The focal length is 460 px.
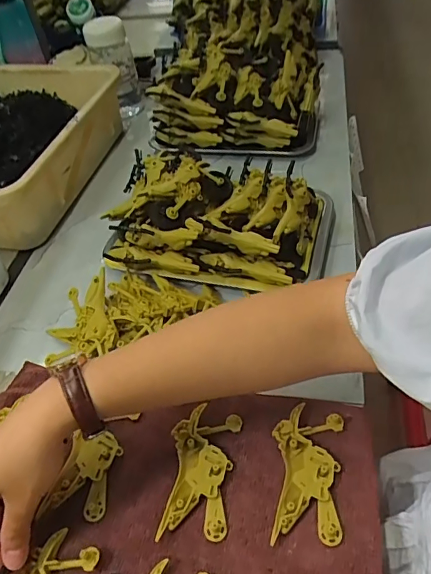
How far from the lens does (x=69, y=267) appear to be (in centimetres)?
57.0

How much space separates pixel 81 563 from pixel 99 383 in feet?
0.436

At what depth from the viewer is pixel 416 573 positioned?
0.325 m

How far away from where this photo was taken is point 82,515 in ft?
1.152

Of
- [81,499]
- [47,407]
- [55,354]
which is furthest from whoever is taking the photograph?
[55,354]

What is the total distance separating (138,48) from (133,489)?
1236 millimetres

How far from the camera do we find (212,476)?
0.358 m

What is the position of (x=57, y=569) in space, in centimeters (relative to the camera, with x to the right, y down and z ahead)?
(-11.1, 19.8, 32.4)

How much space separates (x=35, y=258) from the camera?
0.584m

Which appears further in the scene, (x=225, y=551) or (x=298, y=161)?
(x=298, y=161)

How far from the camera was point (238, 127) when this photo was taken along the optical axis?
0.637 meters

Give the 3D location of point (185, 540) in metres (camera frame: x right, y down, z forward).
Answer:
(-0.022, 0.183, 0.334)

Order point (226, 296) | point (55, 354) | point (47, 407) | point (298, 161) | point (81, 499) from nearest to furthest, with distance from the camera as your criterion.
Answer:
point (47, 407) < point (81, 499) < point (55, 354) < point (226, 296) < point (298, 161)

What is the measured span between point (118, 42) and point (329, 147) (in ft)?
1.168

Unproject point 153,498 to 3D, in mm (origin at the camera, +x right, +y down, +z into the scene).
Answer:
(-48, 164, 358)

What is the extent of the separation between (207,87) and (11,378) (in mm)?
457

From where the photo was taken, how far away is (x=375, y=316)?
0.270m

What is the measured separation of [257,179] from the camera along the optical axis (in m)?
0.551

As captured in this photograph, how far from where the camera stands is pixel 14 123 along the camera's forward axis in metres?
0.693

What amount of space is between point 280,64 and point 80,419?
0.643 m

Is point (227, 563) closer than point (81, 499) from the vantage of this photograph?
Yes

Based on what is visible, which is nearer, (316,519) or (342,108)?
(316,519)

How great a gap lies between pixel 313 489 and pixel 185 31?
0.825m
